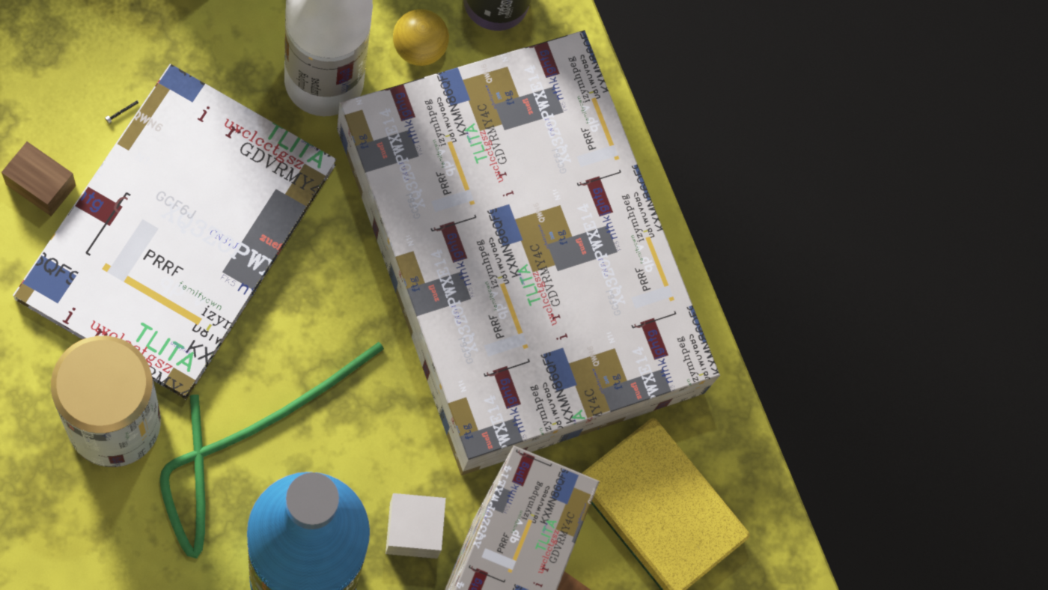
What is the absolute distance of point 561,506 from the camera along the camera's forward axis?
1.26 m

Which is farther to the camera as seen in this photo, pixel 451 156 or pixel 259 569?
pixel 451 156

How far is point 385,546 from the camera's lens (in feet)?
4.92

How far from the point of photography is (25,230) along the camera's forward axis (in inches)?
60.34

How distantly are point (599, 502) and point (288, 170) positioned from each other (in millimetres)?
334

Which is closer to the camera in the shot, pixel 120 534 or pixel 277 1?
pixel 120 534

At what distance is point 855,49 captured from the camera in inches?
96.17

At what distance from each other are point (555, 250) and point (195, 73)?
308 mm

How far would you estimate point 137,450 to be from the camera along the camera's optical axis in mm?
1464

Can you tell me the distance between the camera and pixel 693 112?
2397 mm

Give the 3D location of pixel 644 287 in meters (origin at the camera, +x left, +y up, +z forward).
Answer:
(-0.086, 0.005, 1.515)

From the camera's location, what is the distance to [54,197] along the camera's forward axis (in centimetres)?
151.5

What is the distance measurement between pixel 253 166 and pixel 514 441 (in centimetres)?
28.7

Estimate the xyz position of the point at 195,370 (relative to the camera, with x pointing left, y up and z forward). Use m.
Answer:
(0.235, -0.054, 1.505)

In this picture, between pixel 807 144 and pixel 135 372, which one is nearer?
pixel 135 372

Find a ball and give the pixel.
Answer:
[421,37]

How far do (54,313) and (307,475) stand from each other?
0.38m

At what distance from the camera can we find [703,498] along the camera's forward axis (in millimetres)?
1511
